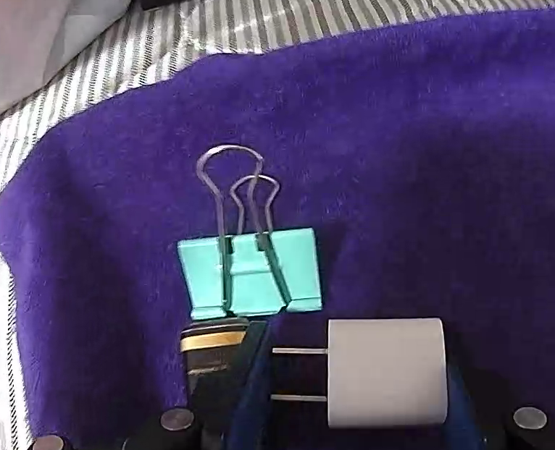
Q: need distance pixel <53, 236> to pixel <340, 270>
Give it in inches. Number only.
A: 3.8
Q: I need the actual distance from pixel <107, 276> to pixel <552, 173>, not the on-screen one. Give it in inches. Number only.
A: 6.7
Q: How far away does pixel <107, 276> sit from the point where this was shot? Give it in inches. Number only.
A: 5.6
